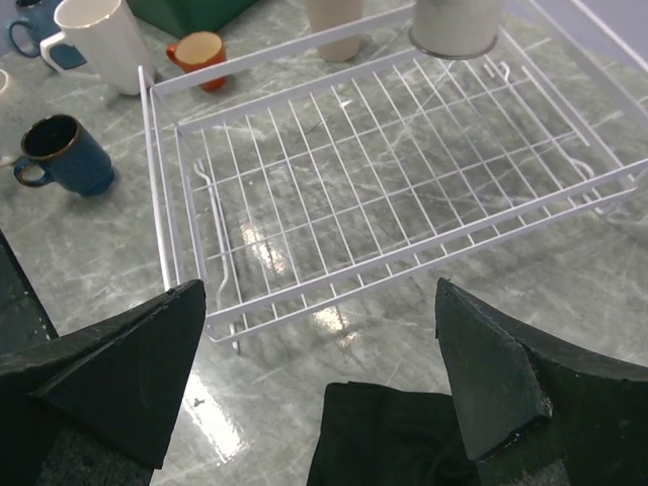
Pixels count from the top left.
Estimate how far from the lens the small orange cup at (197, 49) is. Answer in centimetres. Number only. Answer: 50.9
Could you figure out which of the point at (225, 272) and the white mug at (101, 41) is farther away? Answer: white mug at (101, 41)
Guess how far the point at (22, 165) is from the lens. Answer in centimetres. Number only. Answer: 42.0
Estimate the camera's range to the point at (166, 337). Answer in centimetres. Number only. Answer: 11.5
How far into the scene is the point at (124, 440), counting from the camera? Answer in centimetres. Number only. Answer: 9.3
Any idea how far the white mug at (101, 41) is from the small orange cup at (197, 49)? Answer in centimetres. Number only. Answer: 11.1
